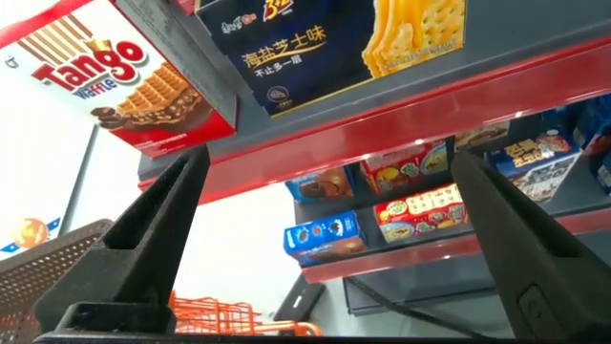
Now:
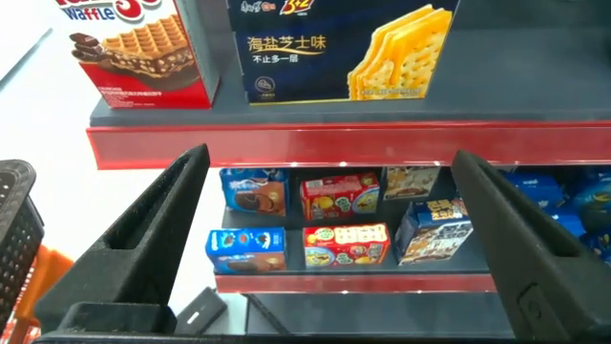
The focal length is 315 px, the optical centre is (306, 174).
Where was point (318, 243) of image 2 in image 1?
[392, 218]
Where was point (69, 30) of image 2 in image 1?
[87, 108]
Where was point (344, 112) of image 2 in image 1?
[372, 95]
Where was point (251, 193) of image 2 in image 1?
[314, 182]
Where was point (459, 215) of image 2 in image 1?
[550, 153]
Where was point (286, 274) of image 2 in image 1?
[369, 253]
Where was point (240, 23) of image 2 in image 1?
[228, 45]
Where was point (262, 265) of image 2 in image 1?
[342, 250]
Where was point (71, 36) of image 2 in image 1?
[91, 113]
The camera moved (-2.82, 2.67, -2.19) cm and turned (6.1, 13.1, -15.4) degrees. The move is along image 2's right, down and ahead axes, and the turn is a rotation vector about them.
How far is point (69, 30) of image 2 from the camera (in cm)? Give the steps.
Match in image 1: (87, 108)
Lens distortion: small
With the camera's turn undone = (87, 108) rotated by (-6.1, -13.1, 15.4) degrees = (-4, 56)
Parallax in x = -4 − 69 = -73 px
Pixels from centre = -4 − 306 = -310 px
Depth = (focal length × move right − pixels from centre × move ahead) / parallax = (315 × (-2.82) − (-310) × (-2.19)) / (-73) = (-888.3 − 678.9) / (-73) = -1567.2 / (-73) = 21.5 cm
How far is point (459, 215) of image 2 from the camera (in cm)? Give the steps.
Match in image 1: (550, 153)
Lens distortion: small
With the camera's turn undone = (550, 153) rotated by (-6.1, -13.1, 15.4) degrees = (446, 236)
Parallax in y = 236 − 215 = 21 px
Pixels from centre = 236 − 174 = 62 px
Depth = (focal length × move down − pixels from centre × move ahead) / parallax = (315 × 2.67 − 62 × (-2.19)) / 21 = (841.05 − (-135.78)) / 21 = 976.83 / 21 = 46.5 cm
